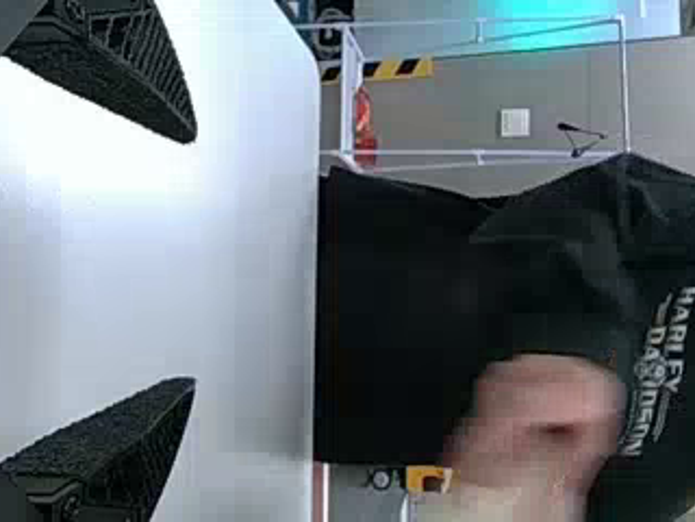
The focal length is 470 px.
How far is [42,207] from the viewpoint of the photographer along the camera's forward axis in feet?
0.845

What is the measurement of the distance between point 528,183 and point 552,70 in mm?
525

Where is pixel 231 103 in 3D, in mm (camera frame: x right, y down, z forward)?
(-103, -141, 430)

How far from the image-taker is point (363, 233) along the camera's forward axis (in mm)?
649

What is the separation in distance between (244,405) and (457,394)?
11.53 inches

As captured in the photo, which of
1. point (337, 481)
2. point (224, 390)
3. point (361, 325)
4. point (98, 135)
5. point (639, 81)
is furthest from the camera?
point (337, 481)

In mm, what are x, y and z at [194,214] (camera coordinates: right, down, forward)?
(-120, -37, 380)

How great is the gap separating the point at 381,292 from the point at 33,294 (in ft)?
1.395

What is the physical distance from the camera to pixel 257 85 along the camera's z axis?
1.561 ft

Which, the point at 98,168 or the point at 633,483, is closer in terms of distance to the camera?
the point at 98,168

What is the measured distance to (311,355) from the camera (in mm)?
601

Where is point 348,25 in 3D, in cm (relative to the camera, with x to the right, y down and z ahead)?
(0.7, -96.7, 192.3)

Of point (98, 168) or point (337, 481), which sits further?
point (337, 481)

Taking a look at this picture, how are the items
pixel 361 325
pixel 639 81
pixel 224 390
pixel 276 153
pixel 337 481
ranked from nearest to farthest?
1. pixel 224 390
2. pixel 276 153
3. pixel 361 325
4. pixel 639 81
5. pixel 337 481

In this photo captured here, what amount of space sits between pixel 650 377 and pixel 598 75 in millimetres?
1844

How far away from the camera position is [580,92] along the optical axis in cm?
198.6

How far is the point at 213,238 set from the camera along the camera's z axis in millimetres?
405

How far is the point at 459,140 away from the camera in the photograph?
2.115m

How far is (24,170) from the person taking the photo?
24.8 centimetres

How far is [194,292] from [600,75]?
7.145ft

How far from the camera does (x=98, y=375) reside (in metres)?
0.293

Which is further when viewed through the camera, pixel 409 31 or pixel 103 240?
pixel 409 31

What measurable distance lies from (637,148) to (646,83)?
0.292 metres
